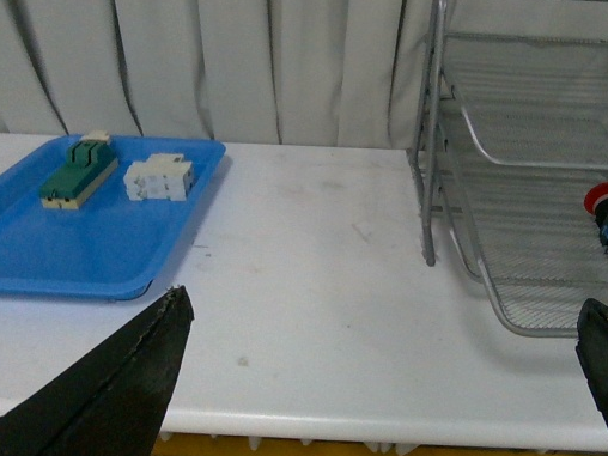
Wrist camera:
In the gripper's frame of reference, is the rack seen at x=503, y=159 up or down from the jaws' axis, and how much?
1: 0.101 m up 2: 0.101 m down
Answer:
2
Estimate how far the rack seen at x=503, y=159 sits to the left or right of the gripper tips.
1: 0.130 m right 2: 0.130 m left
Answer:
1
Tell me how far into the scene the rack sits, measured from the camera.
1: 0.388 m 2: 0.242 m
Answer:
1
